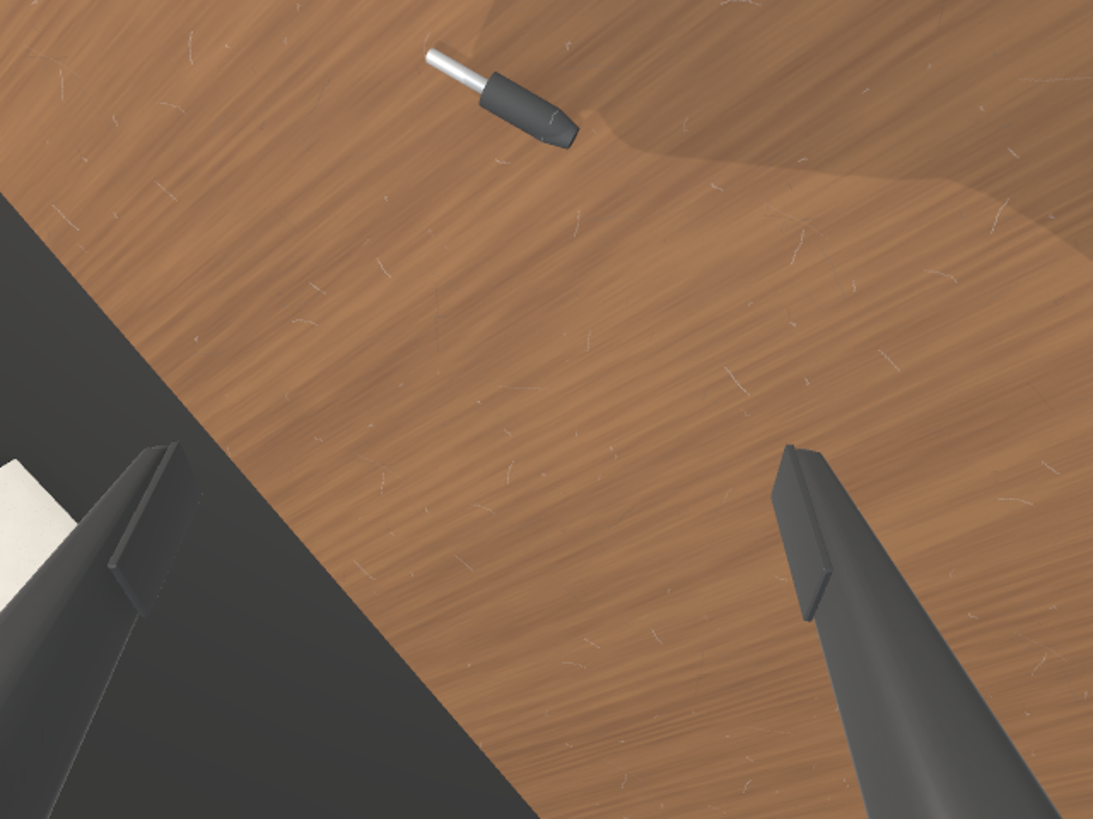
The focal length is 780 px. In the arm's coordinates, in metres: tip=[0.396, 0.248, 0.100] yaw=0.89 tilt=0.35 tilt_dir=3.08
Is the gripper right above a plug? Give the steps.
Plug: pixel (513, 103)
Going straight down, the gripper lands at: (614, 247)
Gap right in the image ≈ -0.026 m
Gap up in the image ≈ 0.038 m
Image right, in the arm's axes = (cos(yaw), sin(yaw)) = (cos(0.89), sin(0.89)) = (0.629, 0.777)
Image up, in the arm's axes = (-sin(yaw), cos(yaw)) = (-0.777, 0.629)
Move = gap right * image right + gap up * image up = -0.026 * (0.629, 0.777) + 0.038 * (-0.777, 0.629) = (-0.046, 0.004) m
New position = tip + move = (0.396, 0.248) + (-0.046, 0.004) = (0.350, 0.252) m
Length of the move = sqrt((-0.046)^2 + 0.004^2) = 0.046 m
Lined up (within 0.02 m)? 0.046 >= 0.02, so no
